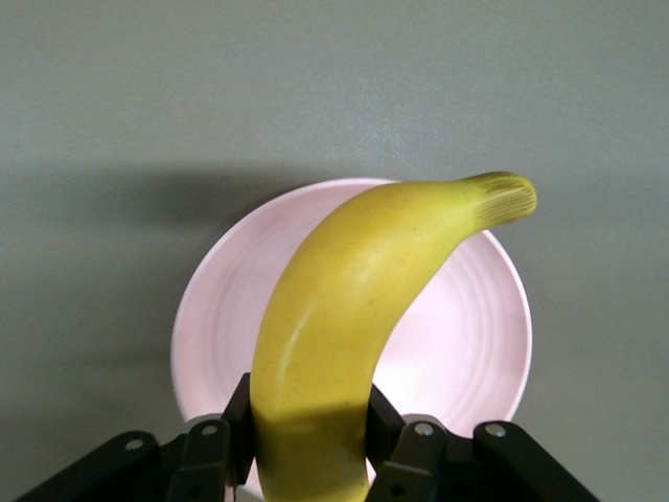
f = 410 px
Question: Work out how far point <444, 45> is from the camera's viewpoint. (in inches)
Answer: roughly 8.6 in

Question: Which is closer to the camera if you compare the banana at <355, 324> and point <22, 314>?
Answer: the banana at <355, 324>

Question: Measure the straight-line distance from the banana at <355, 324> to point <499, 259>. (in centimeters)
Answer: roughly 13.7 cm

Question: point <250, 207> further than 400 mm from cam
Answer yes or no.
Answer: no

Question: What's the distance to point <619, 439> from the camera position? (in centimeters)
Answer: roughly 27.7 cm

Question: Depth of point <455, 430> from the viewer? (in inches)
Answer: roughly 9.6 in

